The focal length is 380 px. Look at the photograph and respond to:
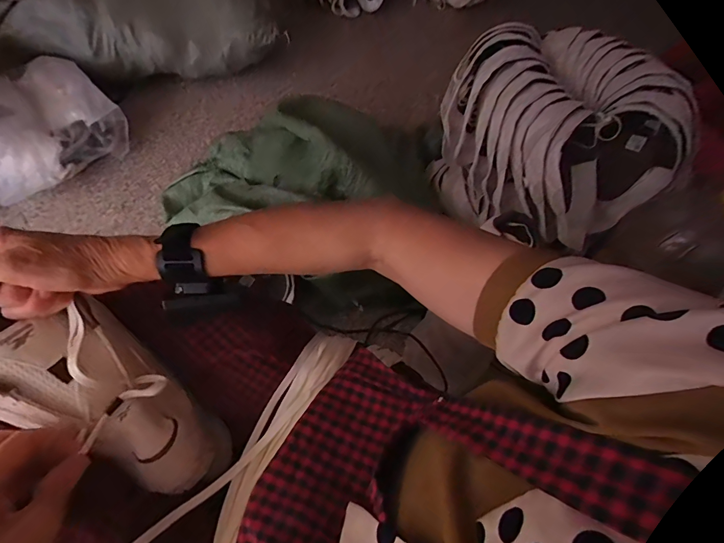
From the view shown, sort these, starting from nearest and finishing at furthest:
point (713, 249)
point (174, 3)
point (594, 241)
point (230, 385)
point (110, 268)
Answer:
point (110, 268)
point (230, 385)
point (713, 249)
point (594, 241)
point (174, 3)

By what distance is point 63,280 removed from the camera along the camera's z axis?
28.9 cm

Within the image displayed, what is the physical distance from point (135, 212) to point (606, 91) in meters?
1.116

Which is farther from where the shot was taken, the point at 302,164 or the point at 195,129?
the point at 195,129

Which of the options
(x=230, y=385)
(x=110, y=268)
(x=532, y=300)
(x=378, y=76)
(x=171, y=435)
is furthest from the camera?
(x=378, y=76)

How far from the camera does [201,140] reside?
1.110 m

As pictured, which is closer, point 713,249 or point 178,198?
point 713,249

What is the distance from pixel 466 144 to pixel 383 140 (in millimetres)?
212

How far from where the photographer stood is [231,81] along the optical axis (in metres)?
1.234

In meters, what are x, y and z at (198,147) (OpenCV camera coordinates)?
(-0.471, -0.356, 1.085)

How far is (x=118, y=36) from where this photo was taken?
1.060 meters

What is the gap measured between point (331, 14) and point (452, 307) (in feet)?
4.913

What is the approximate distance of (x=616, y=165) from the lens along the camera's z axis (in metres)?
0.777

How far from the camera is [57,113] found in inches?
37.09

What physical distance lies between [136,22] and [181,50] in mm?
121

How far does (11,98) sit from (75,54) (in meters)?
0.224

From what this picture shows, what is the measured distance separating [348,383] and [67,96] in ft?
3.629

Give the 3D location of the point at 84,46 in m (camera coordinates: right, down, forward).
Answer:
(-0.775, -0.628, 1.053)

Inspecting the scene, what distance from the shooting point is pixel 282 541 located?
0.247m

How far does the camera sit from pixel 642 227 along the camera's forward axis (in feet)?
2.137

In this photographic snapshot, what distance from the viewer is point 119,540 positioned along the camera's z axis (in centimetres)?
30.9

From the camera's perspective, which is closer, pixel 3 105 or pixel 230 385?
pixel 230 385

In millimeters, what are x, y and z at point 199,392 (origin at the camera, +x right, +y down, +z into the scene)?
(-179, 134, 417)
